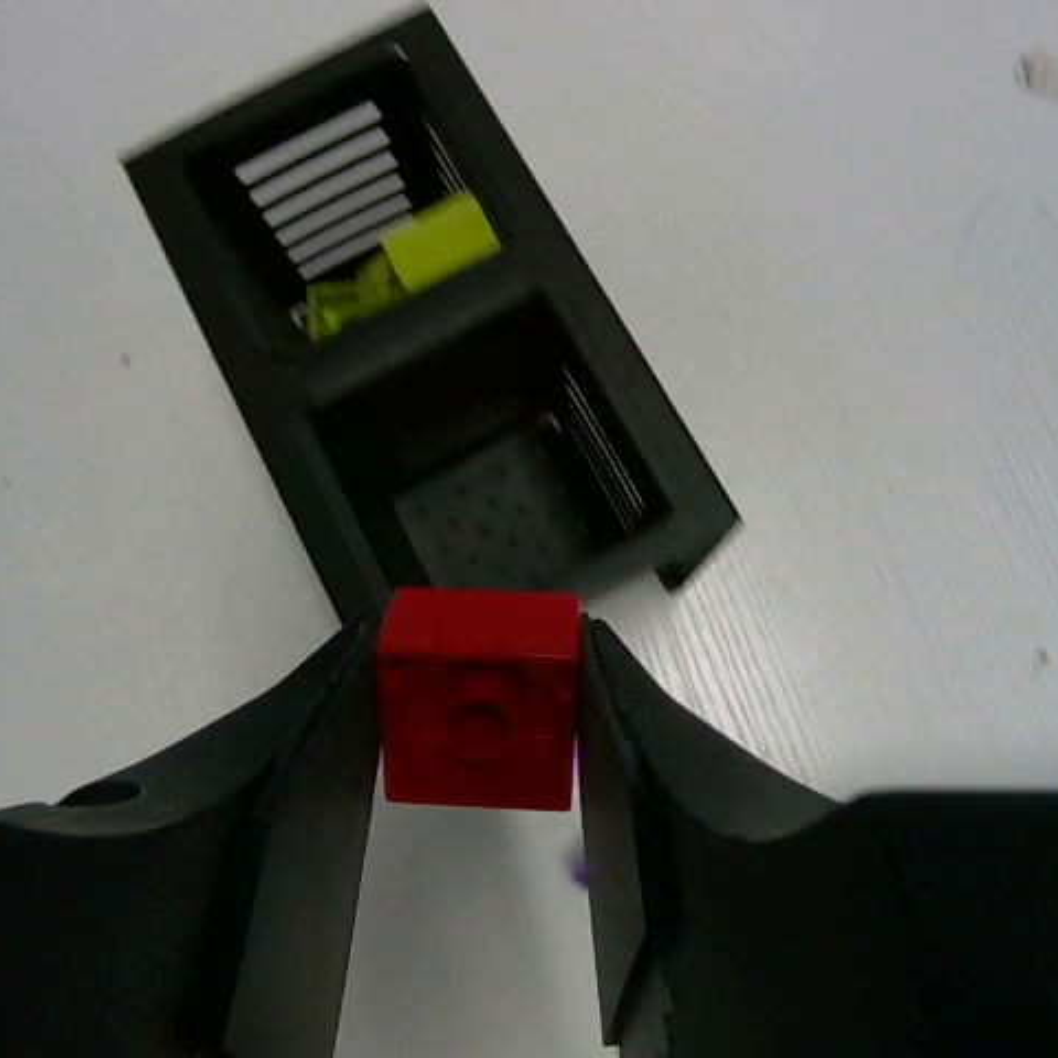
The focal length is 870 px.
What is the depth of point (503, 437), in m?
0.346
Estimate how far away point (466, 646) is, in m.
0.135
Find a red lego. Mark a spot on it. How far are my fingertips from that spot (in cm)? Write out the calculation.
Where the fingertips would meet: at (482, 638), depth ≈ 14.9 cm
Red lego: at (479, 697), depth ≈ 13.6 cm
Forward = object depth - fingertip depth = 13.6 - 14.9 = -1.3 cm
Right of the fingertips ≈ 0.0 cm
Down from the fingertips ≈ 0.8 cm
Total distance = √(forward² + right² + down²) = √((-1.3)² + 0.0² + 0.8²) = 1.5 cm
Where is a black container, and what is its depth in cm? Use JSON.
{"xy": [441, 422], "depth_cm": 29.8}
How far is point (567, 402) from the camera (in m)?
0.299
